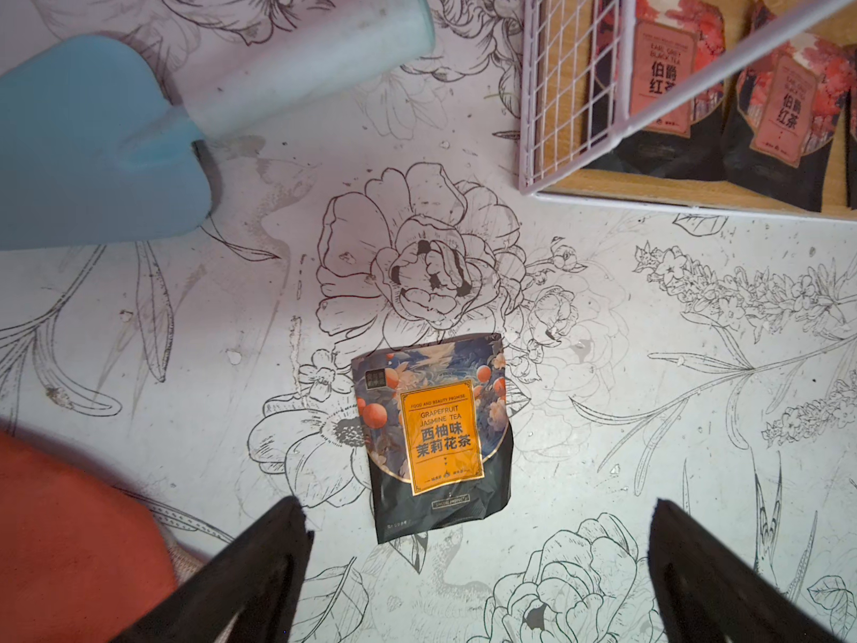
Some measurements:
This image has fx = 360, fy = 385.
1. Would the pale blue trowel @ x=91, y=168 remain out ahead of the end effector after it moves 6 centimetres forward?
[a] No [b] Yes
b
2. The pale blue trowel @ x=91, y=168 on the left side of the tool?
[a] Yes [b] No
a
